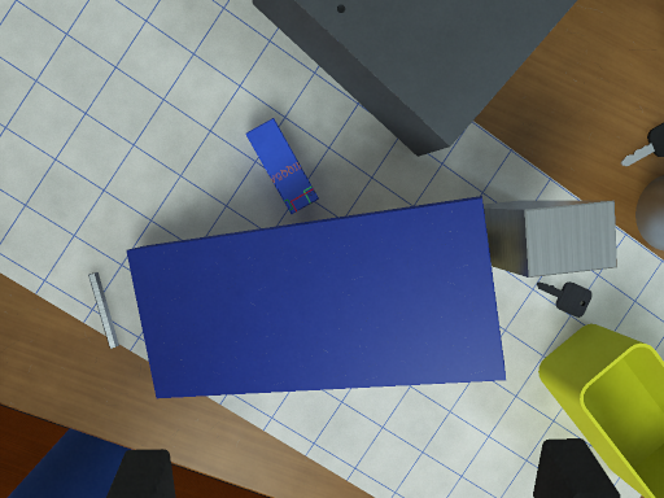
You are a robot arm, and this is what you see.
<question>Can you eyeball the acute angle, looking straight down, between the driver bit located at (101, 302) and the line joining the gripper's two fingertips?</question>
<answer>77°.</answer>
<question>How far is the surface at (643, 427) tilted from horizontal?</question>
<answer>0°.</answer>
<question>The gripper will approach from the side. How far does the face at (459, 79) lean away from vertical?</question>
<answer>90°.</answer>
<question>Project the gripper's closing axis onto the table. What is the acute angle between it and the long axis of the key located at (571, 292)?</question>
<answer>24°.</answer>
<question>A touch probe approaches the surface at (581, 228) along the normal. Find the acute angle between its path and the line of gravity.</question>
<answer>0°.</answer>
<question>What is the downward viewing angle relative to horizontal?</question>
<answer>82°.</answer>
